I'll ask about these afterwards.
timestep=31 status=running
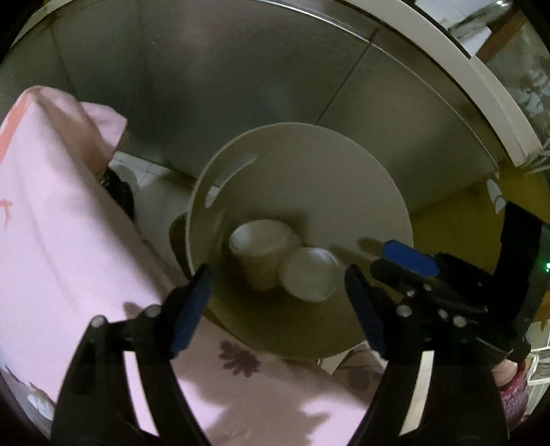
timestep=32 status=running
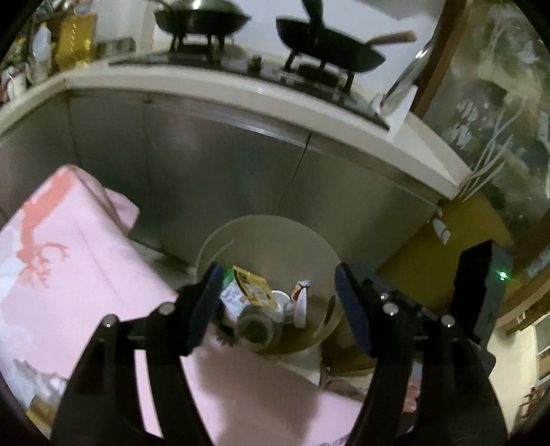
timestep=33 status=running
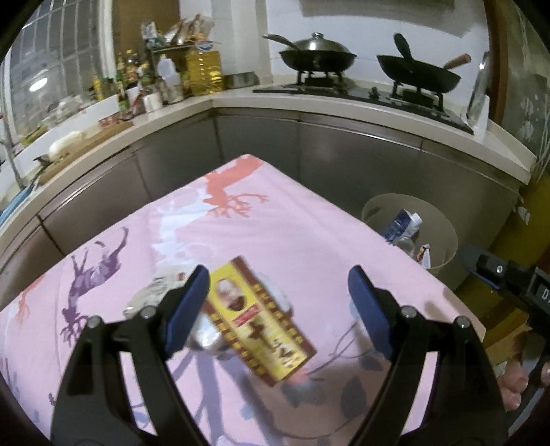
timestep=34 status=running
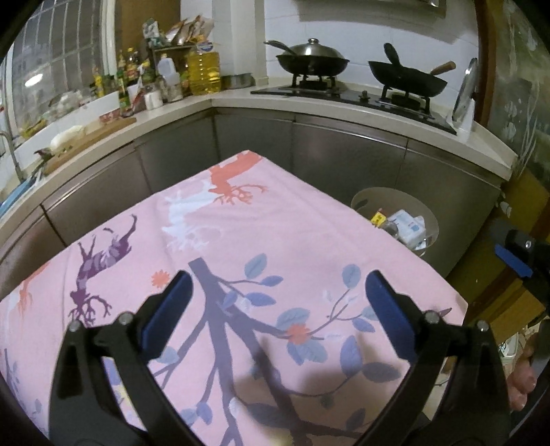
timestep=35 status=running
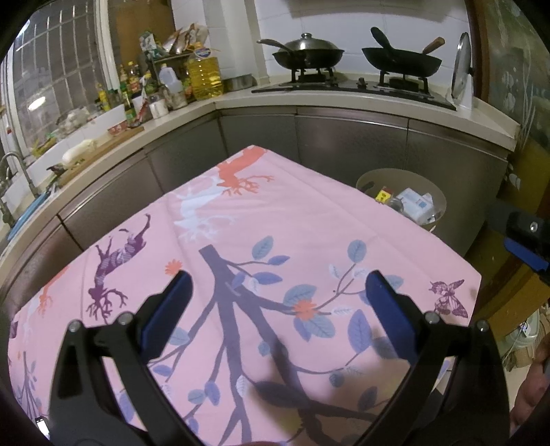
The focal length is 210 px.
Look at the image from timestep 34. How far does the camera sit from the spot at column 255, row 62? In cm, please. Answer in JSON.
{"answer_cm": 98.6}
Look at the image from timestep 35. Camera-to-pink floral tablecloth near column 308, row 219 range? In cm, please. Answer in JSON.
{"answer_cm": 33.3}
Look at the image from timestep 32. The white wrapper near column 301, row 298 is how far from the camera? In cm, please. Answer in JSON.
{"answer_cm": 34.7}
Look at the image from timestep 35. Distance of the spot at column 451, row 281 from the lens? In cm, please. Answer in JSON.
{"answer_cm": 21.3}
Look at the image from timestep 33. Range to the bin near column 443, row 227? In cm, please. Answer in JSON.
{"answer_cm": 35.9}
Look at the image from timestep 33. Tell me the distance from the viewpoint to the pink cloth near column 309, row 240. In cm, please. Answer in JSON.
{"answer_cm": 30.0}
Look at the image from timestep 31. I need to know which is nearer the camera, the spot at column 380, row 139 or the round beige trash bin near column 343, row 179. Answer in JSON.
{"answer": "round beige trash bin near column 343, row 179"}
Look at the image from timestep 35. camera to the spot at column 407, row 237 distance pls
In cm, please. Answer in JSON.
{"answer_cm": 27.5}
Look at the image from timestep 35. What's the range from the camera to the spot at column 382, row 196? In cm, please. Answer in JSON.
{"answer_cm": 36.8}
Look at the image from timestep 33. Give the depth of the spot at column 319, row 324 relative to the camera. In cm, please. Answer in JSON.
{"answer_cm": 21.1}
